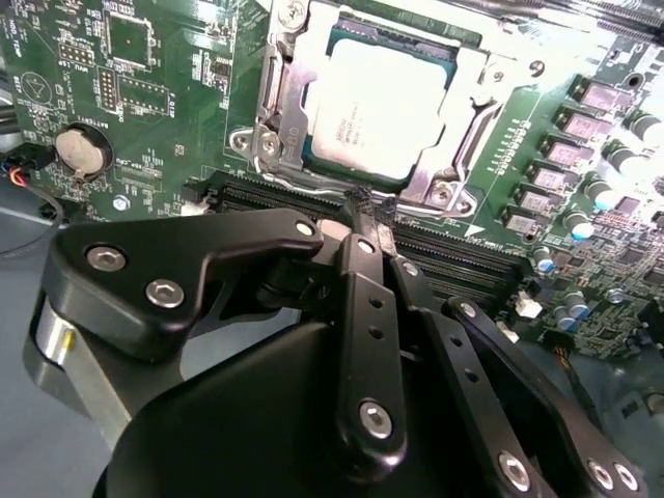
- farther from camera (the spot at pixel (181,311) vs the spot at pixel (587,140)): the spot at pixel (587,140)
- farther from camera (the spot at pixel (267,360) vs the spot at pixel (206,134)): the spot at pixel (206,134)
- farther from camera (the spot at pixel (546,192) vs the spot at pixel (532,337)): the spot at pixel (532,337)
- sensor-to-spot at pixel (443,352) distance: 3.4 inches
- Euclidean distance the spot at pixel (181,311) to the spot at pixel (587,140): 5.6 inches
